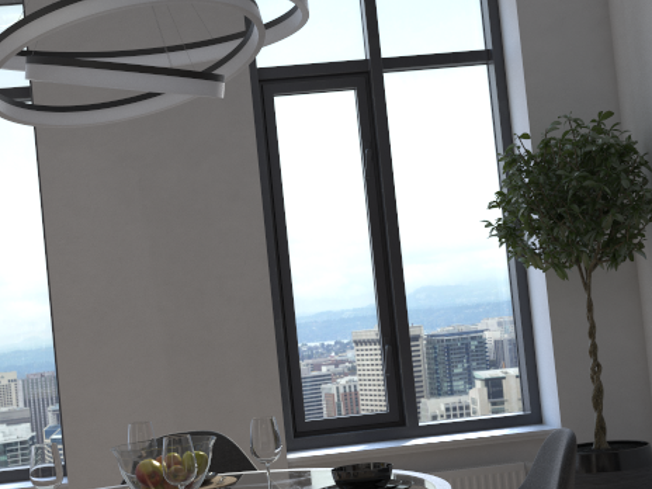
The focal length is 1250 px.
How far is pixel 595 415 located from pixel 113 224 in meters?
2.43

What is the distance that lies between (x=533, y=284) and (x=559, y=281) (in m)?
0.25

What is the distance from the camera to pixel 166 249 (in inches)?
226

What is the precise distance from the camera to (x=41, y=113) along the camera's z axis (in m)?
3.52

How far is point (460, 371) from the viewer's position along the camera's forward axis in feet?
20.7

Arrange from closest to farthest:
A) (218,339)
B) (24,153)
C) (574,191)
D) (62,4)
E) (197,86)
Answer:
(62,4), (197,86), (574,191), (218,339), (24,153)

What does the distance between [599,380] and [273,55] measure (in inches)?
90.8

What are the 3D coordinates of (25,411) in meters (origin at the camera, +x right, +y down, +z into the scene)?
(-1.47, 0.82, 6.10)

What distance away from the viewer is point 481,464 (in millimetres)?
5963

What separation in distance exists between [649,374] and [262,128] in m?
2.22

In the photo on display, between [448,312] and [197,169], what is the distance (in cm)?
150

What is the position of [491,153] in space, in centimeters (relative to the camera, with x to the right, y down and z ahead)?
(85, -46, 638)

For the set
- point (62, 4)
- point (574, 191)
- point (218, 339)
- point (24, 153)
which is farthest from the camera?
point (24, 153)

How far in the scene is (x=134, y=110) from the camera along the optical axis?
366cm

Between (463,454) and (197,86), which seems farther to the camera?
(463,454)

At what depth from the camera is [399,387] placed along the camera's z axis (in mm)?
6249

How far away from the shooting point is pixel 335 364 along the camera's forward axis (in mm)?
6248

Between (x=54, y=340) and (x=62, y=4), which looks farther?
(x=54, y=340)

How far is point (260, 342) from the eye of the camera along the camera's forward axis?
18.9 feet

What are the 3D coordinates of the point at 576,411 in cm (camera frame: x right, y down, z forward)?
(118, 79, 587)

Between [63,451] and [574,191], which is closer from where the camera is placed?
[574,191]

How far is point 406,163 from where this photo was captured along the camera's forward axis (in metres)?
6.34

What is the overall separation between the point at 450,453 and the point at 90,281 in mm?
1883
